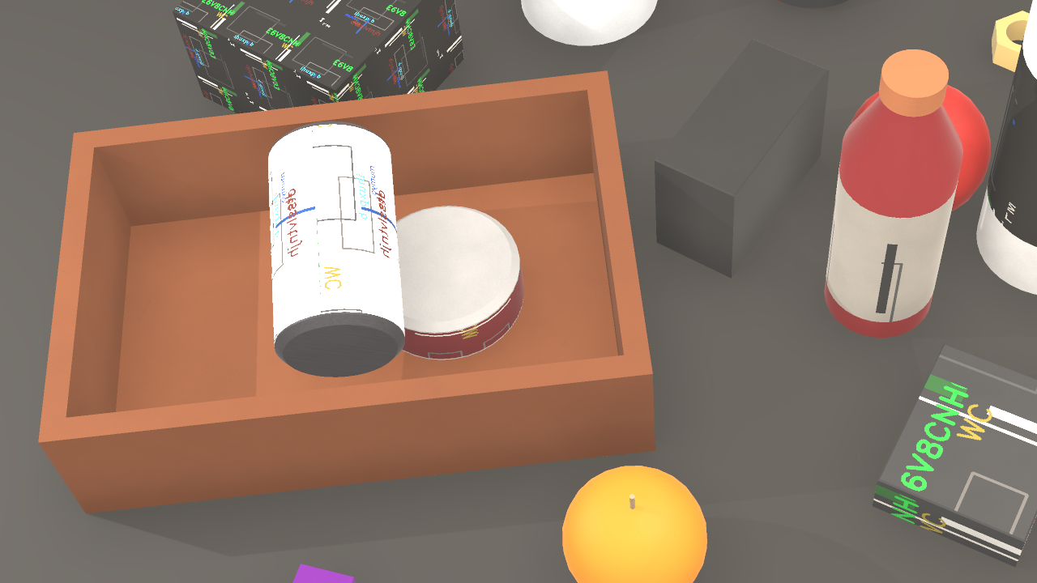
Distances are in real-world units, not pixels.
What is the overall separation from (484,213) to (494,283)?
0.05 metres

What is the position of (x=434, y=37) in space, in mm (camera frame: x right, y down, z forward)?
(-50, -153, 954)

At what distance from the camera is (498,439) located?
2.633 feet

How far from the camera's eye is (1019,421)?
0.78 meters

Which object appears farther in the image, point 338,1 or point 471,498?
point 338,1

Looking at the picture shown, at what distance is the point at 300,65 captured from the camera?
0.90 metres

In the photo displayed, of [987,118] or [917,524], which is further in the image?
[987,118]

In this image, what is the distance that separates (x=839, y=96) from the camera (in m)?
0.95

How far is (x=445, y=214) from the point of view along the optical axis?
878 millimetres

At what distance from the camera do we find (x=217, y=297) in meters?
0.90

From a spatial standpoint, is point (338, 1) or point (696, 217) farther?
point (338, 1)

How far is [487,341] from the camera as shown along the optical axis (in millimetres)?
857

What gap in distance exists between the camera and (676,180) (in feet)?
2.77

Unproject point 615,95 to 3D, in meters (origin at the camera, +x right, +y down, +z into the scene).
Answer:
(0.059, -0.119, 0.968)

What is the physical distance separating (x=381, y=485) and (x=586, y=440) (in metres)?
0.11

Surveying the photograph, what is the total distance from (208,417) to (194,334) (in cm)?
12.8

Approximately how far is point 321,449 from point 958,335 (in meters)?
0.34
